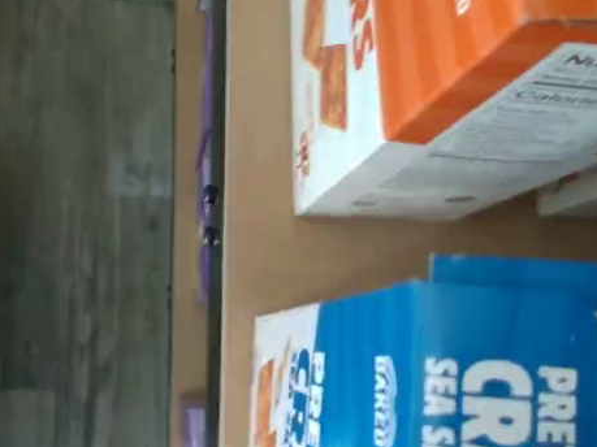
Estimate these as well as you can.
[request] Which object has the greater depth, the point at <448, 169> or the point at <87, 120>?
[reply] The point at <87, 120>.
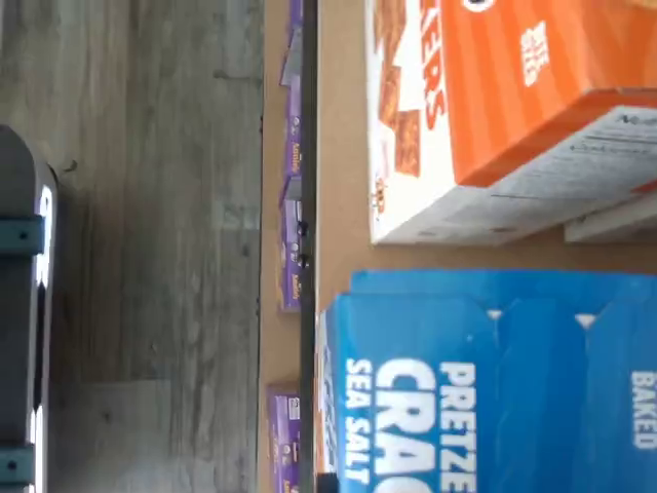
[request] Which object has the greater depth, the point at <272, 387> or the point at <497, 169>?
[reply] The point at <272, 387>.
